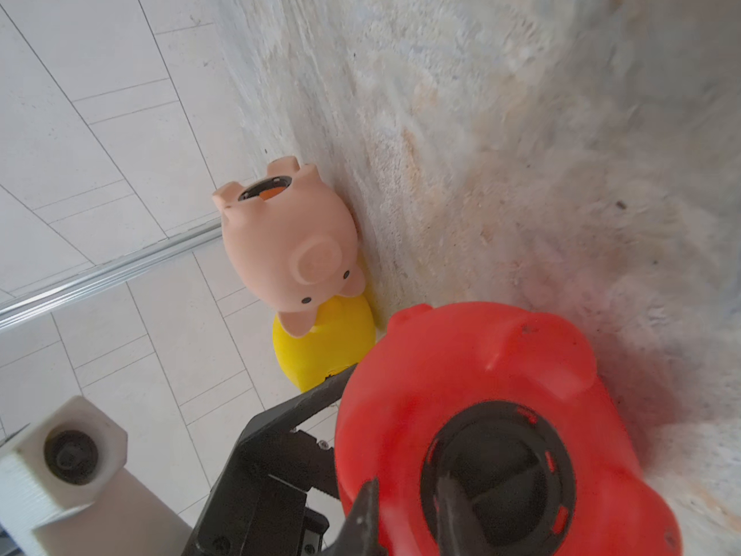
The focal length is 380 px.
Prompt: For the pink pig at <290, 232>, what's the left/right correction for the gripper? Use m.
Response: 0.087 m to the left to line up with the pink pig at <290, 232>.

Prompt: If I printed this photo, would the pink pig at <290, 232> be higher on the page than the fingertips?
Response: Yes.

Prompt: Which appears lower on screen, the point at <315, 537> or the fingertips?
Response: In the image, the point at <315, 537> appears lower than the fingertips.

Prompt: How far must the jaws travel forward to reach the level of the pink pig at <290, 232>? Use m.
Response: About 0.197 m along the axis.

